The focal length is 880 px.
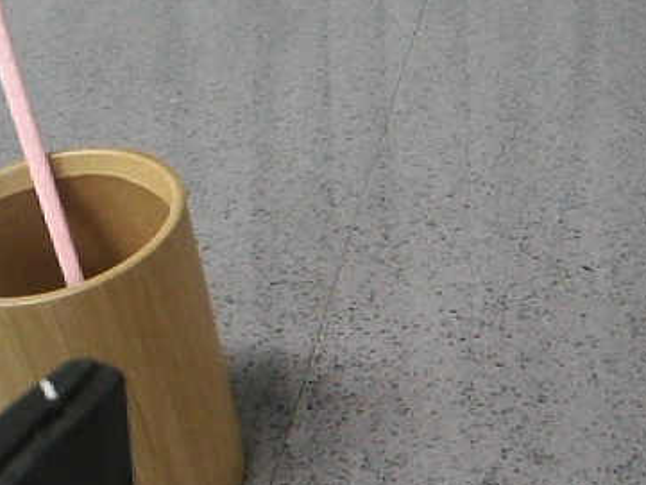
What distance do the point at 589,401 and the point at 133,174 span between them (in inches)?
8.05

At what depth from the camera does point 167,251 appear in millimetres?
273

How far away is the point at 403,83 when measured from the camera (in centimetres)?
60.1

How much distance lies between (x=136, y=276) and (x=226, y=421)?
89 mm

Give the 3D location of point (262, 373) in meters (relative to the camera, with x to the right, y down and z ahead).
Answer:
(-0.027, 0.058, 0.401)

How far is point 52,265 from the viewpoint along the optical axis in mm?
331

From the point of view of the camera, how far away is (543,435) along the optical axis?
0.35 m

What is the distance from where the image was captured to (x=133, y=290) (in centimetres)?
26.5

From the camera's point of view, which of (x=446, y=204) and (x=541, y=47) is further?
(x=541, y=47)

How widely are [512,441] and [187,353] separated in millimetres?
141

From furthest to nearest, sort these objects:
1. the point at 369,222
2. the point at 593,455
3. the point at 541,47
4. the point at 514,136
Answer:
the point at 541,47 > the point at 514,136 > the point at 369,222 > the point at 593,455

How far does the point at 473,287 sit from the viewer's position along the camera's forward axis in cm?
42.7

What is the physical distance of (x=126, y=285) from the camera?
0.26m

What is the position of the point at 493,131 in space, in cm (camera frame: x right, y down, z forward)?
(10.6, -6.9, 53.9)

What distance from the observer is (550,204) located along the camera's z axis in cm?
47.3

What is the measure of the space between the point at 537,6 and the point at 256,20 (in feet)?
0.74

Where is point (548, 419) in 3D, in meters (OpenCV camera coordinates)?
(0.092, 0.072, 0.360)

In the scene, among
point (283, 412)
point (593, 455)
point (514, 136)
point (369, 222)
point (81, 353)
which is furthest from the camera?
point (514, 136)

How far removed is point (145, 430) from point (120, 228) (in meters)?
0.07

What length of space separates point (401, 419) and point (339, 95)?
287mm

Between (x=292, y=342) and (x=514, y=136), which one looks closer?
(x=292, y=342)

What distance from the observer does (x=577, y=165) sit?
0.50 meters

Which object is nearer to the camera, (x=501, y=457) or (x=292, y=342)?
(x=501, y=457)
